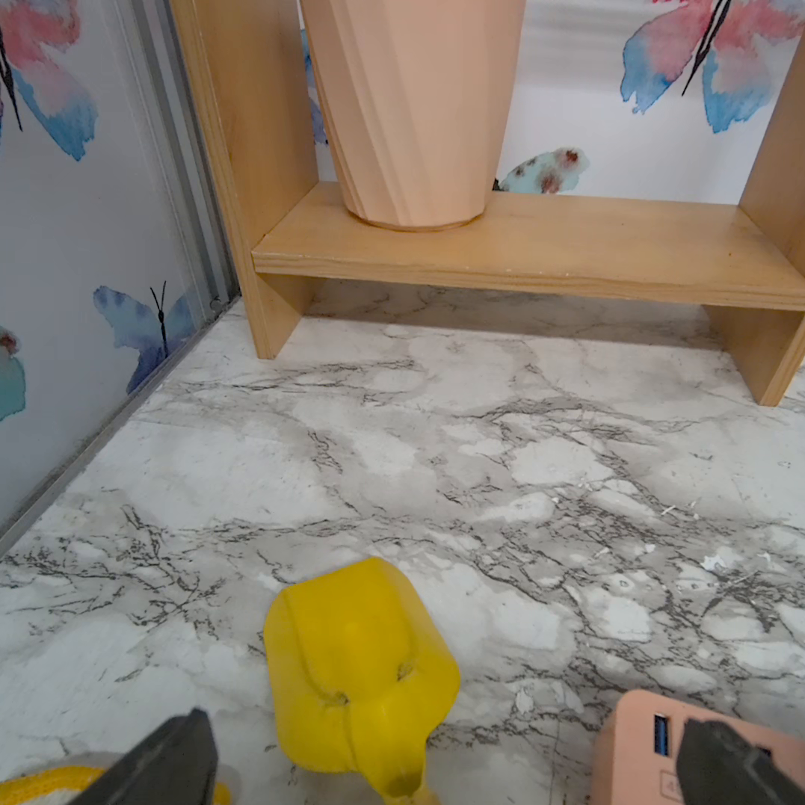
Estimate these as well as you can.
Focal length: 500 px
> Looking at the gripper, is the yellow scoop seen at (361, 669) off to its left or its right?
Left.
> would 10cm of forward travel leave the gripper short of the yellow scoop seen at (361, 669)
Nope.
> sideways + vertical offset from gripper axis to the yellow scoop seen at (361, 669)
Left 2.9cm and down 5.5cm.
